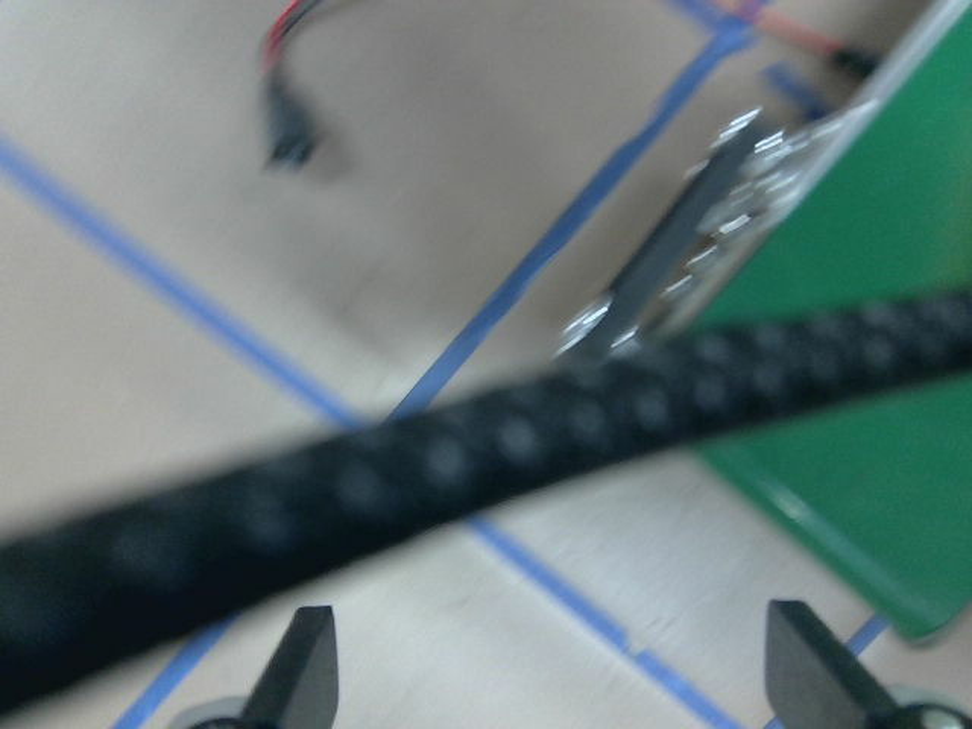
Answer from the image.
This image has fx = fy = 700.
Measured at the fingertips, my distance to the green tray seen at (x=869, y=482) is 0.157 meters.
